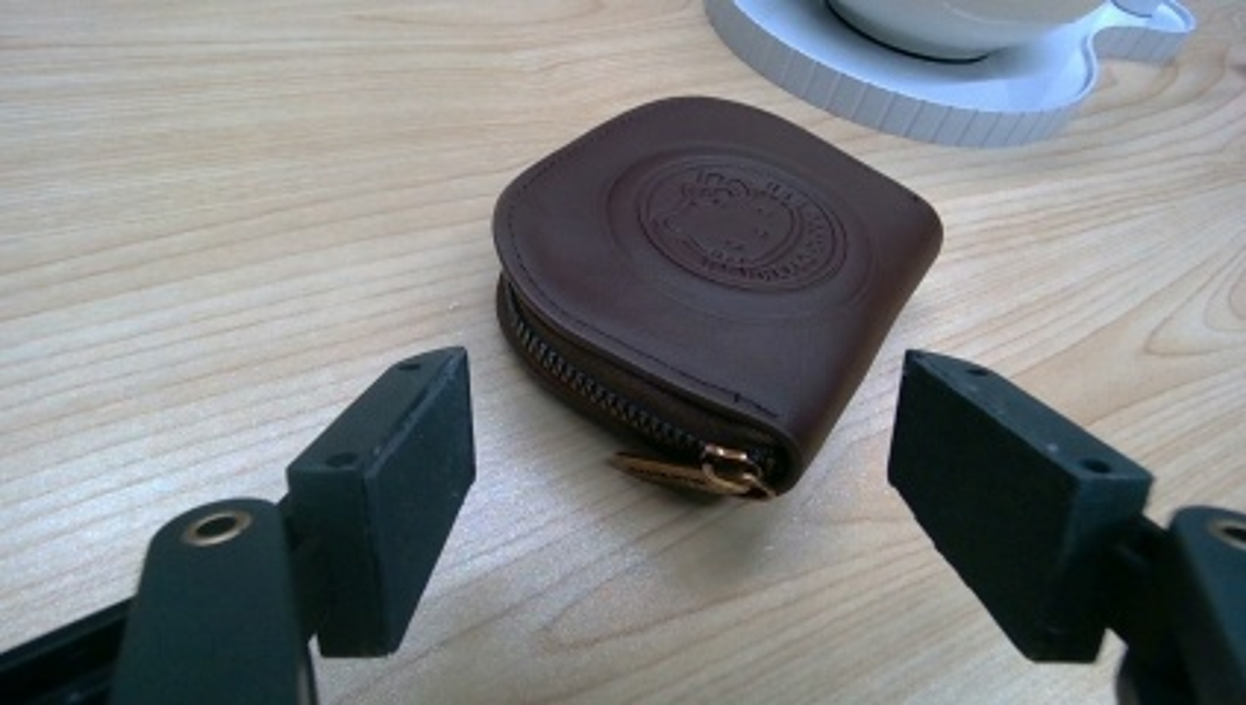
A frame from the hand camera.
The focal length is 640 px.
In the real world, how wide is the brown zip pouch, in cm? 8.5 cm
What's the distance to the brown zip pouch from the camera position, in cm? 13.9 cm
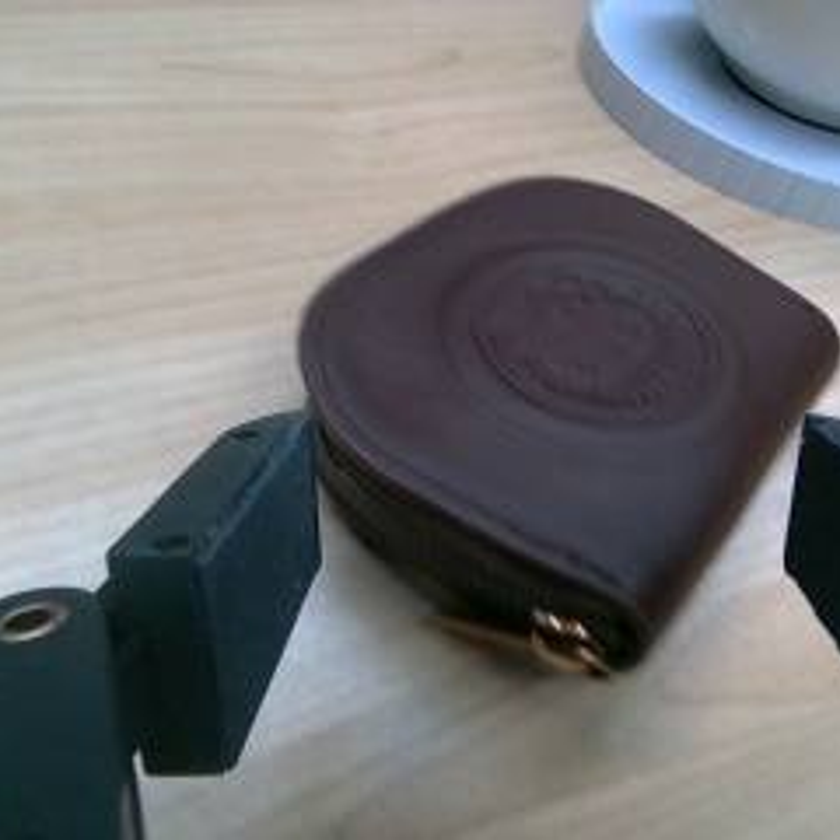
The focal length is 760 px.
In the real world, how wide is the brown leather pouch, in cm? 8.3 cm
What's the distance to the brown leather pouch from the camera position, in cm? 14.0 cm
